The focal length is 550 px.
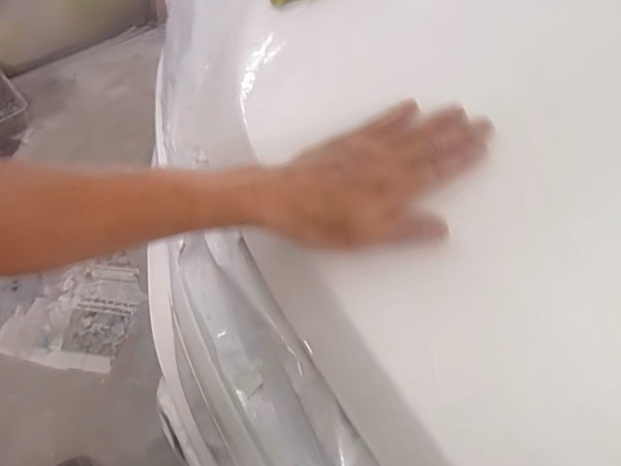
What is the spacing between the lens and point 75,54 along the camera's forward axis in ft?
6.888

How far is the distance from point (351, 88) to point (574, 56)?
11.10 inches

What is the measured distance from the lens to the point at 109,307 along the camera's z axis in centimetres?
160.1

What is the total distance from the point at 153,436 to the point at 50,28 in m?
1.591

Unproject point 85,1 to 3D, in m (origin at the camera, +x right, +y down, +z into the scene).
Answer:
(-0.874, -0.902, 2.032)

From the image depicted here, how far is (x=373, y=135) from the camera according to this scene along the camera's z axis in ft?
1.485

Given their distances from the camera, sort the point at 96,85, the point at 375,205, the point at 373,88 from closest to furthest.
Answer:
the point at 375,205 < the point at 373,88 < the point at 96,85

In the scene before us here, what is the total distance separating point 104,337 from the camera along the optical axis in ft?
5.137

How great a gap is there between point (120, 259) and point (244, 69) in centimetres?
122.9

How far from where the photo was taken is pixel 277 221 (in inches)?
16.39

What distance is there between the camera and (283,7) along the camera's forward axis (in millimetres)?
576

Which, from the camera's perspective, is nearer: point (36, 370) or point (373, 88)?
point (373, 88)

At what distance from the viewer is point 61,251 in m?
0.389

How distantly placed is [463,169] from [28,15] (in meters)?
2.077

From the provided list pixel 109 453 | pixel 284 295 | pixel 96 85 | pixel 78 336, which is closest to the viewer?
pixel 284 295

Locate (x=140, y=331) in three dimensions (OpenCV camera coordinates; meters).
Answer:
(-0.505, 0.291, 1.581)

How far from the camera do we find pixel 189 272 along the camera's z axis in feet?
1.972

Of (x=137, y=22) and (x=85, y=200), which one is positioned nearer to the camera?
(x=85, y=200)

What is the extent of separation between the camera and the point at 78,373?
150.5 cm

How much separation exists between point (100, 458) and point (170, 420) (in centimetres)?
68.7

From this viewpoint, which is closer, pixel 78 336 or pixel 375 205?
pixel 375 205

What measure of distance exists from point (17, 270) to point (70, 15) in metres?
2.004

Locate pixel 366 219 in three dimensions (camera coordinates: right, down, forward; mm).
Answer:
(41, -10, 418)
